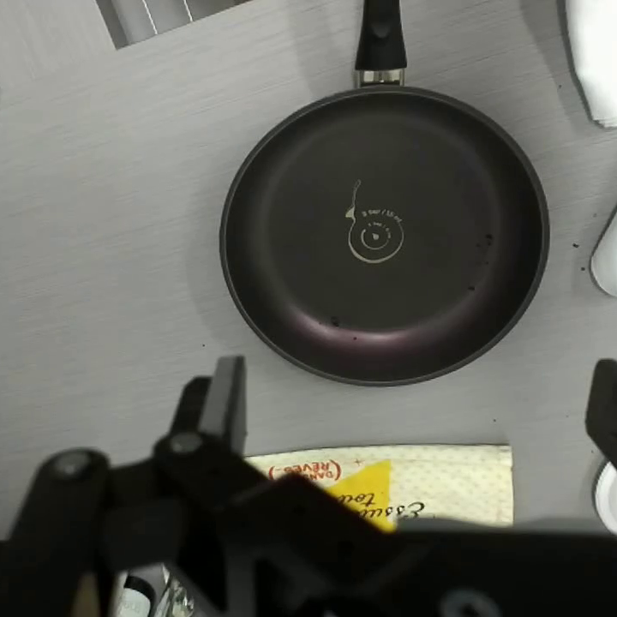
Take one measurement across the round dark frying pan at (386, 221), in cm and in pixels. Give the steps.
Physical size ≈ 31.4 cm
Opposite edges: (290, 359), (478, 111)
Apparent size = √((478 − 290)² + (359 − 111)²) = 311 px
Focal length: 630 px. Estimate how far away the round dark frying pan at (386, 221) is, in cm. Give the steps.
Depth = focal length × physical size / apparent size = 630 × 31.4 / 311 = 63.6 cm
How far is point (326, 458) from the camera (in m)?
0.802
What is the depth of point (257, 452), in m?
0.830
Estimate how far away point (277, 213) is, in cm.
66.5
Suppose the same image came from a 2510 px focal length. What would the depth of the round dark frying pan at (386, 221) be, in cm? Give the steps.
Depth = focal length × physical size / apparent size = 2510 × 31.4 / 311 = 253.4 cm
